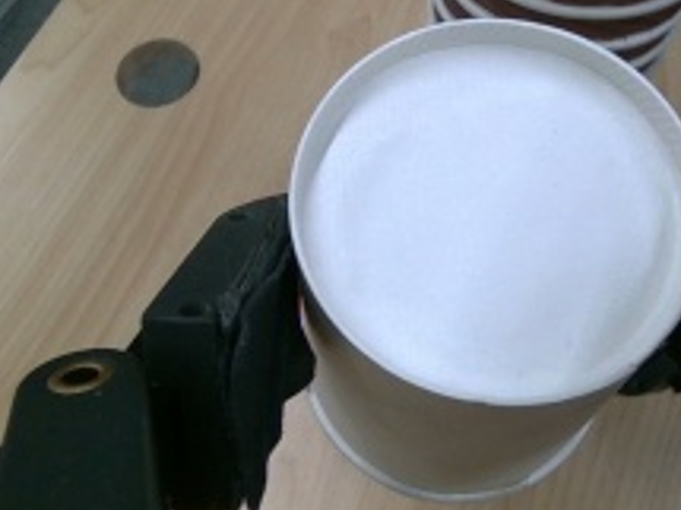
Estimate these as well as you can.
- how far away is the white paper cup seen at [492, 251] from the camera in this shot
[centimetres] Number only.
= 8.6
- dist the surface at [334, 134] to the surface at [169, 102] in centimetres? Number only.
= 34.1
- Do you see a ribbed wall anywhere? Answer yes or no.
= No
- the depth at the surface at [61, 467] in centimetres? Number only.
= 6.1
